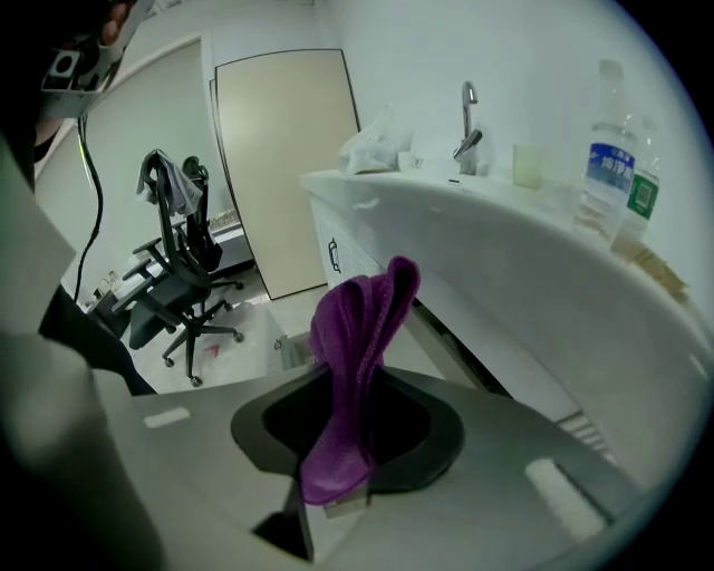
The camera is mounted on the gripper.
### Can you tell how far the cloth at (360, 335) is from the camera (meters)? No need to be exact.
Depth: 0.09m.

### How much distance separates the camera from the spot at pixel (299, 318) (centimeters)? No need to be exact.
109cm, roughly.

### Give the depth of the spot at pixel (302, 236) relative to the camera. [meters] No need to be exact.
It's about 1.12m away.

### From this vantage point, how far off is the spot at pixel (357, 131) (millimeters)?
Approximately 912mm.

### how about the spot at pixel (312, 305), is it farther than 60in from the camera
No

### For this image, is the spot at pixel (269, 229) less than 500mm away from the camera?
No

